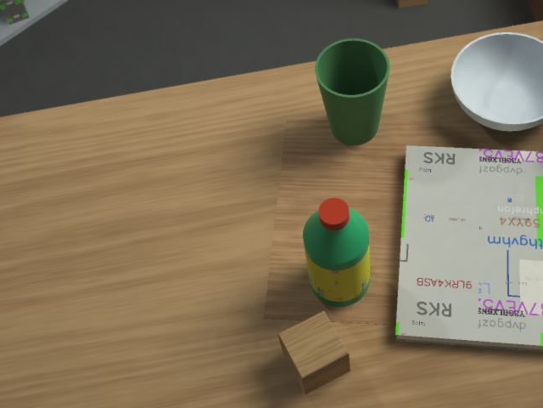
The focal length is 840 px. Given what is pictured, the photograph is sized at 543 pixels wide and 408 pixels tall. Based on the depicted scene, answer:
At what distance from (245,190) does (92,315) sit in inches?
9.15

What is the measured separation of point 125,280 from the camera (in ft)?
3.228

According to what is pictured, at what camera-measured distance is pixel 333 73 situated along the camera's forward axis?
39.87 inches

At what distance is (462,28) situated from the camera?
7.651ft

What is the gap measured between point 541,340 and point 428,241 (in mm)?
162

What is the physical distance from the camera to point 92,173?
3.496 feet

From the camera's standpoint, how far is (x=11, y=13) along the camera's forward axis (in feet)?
8.084

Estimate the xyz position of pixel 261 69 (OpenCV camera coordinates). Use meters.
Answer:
(-0.027, -0.372, 2.334)

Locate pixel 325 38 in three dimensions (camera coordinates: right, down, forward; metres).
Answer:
(0.151, -0.464, 2.366)

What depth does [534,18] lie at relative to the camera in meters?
2.314

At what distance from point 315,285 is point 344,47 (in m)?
0.284

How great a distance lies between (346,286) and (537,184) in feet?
0.871

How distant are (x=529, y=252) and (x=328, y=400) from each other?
0.275m

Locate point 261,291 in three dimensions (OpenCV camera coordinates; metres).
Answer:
(-0.011, 0.100, 0.958)

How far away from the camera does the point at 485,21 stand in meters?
2.336

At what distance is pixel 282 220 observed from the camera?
1001 mm

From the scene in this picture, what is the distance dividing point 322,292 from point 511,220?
232 millimetres

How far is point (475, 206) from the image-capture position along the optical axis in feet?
3.158
